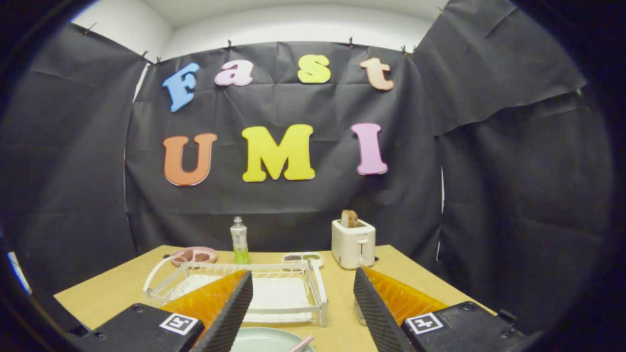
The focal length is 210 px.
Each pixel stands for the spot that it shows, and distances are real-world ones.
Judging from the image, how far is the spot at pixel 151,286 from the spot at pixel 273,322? 376 millimetres
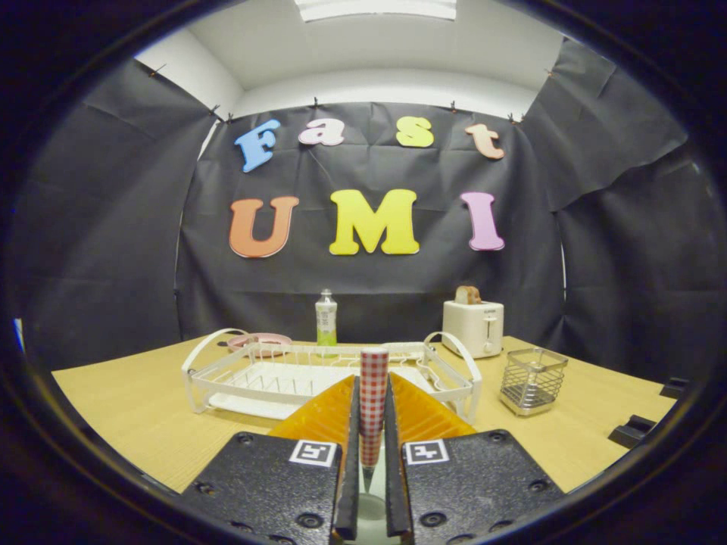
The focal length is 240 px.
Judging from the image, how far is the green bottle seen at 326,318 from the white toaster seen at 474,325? 389 millimetres
